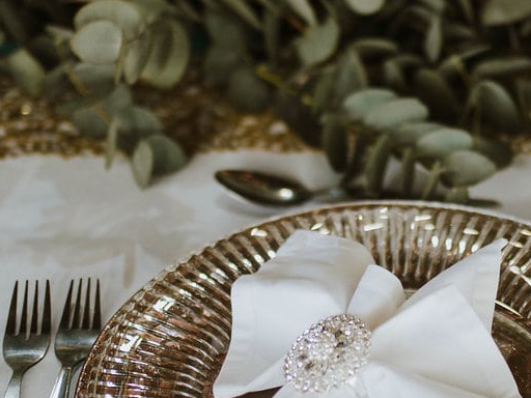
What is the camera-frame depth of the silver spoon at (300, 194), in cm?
84.0
